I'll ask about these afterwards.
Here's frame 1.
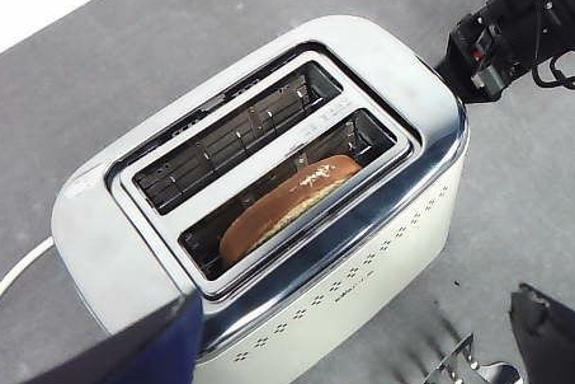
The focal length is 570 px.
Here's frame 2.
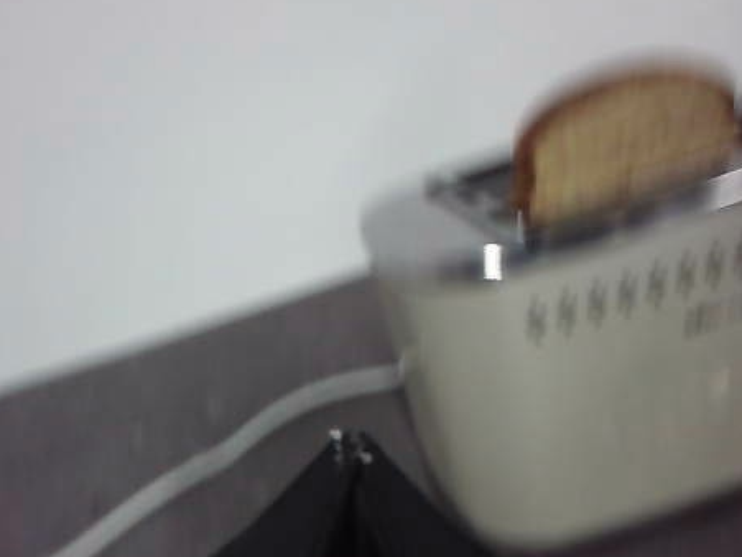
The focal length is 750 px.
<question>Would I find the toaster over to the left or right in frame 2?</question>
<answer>right</answer>
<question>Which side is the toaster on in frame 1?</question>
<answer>left</answer>
